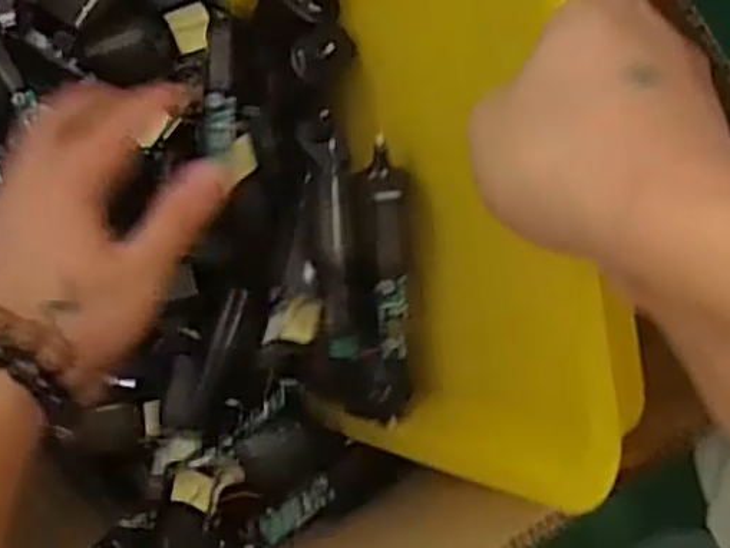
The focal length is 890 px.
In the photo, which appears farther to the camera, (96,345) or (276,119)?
(276,119)

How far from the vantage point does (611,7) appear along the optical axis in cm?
24.7

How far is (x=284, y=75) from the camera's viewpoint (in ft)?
1.487

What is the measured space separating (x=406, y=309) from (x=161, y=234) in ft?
0.389

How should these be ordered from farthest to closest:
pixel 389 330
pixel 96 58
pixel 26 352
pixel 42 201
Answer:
1. pixel 96 58
2. pixel 389 330
3. pixel 42 201
4. pixel 26 352

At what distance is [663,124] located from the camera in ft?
0.703

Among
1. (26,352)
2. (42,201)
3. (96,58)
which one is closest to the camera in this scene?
(26,352)

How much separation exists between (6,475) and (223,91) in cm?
22.0

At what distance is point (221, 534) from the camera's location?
1.782 ft

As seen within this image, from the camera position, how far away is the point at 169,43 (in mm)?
505

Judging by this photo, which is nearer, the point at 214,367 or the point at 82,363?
the point at 82,363

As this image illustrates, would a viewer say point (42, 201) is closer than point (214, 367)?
Yes

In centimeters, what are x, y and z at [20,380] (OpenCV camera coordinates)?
(-12.3, 3.8, 32.3)

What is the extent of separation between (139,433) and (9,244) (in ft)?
0.743

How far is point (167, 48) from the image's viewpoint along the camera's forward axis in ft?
1.653

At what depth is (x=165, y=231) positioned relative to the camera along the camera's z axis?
372 mm

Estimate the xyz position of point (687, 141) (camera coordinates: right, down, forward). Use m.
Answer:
(0.077, -0.032, 0.210)

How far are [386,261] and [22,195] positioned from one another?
159 millimetres

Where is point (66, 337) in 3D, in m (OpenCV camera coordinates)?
(-0.113, 0.024, 0.341)

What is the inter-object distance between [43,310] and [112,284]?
2.7cm

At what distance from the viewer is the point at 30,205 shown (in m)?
0.370

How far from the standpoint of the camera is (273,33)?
17.79 inches
